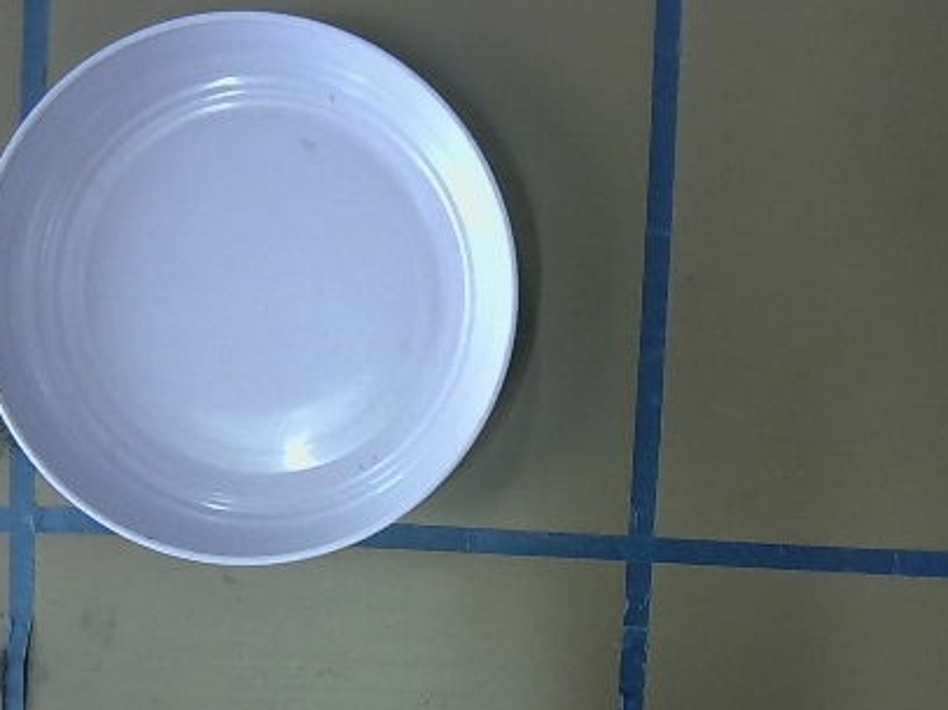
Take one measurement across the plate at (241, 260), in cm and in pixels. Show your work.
Real size ≈ 19.6 cm
Edges: (242, 12), (242, 561)
Size in pixels = 561 - 12 = 549 px
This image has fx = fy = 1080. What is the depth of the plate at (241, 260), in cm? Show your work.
Distance from the camera = focal length × real size / size in pixels = 1080 × 19.6 / 549 = 38.6 cm
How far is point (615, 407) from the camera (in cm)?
41.0
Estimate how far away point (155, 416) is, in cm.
41.0
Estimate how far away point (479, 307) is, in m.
0.398
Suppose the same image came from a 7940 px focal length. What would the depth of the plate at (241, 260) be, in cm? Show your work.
Distance from the camera = focal length × real size / size in pixels = 7940 × 19.6 / 549 = 283.5 cm
